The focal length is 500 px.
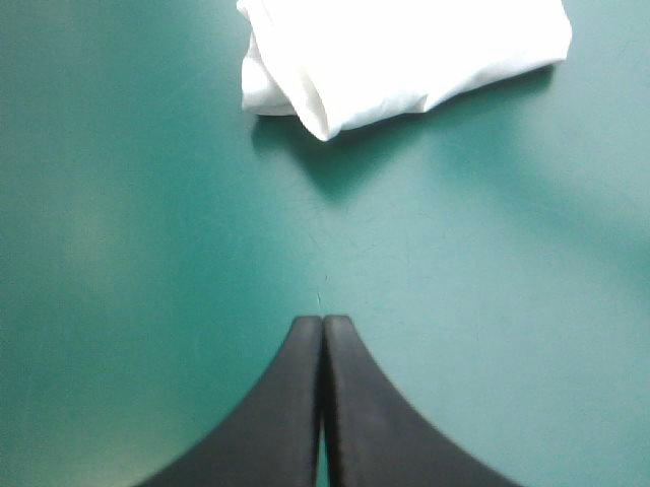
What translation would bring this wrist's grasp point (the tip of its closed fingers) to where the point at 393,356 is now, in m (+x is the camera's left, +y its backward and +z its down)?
(-0.043, -0.186, 0.053)

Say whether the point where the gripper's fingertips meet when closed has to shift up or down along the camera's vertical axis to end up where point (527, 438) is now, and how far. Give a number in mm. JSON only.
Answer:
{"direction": "down", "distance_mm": 92}

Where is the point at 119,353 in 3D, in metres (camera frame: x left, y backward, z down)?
(0.127, -0.320, 0.086)

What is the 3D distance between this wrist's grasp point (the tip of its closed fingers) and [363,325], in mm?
199

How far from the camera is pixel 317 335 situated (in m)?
0.10

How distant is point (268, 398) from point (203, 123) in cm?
33.3

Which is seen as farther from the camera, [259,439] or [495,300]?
[495,300]

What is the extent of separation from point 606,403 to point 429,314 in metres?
0.11

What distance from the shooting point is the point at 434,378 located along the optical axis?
0.30 m

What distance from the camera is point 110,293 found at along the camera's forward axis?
33.7 centimetres

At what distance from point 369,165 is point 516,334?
0.15 meters

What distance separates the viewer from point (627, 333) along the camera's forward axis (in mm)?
301

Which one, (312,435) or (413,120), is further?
(413,120)

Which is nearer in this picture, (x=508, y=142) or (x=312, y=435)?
(x=312, y=435)

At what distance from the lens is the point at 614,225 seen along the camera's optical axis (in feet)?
1.08

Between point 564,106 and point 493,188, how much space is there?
8.7cm

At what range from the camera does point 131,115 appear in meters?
0.40

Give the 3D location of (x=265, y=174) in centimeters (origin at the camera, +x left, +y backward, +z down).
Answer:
(4.0, -36.3, -3.2)

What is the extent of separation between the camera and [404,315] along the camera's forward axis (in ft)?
1.03

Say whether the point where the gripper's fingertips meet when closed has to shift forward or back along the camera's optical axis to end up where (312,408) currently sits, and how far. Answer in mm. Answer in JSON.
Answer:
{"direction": "back", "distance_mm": 40}

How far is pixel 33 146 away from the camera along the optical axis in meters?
0.39

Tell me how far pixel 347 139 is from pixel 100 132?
19.2cm

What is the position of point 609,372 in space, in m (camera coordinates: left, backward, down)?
(-0.167, -0.293, 0.089)

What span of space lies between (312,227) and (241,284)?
61 millimetres

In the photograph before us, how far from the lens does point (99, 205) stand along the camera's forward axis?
0.36 m
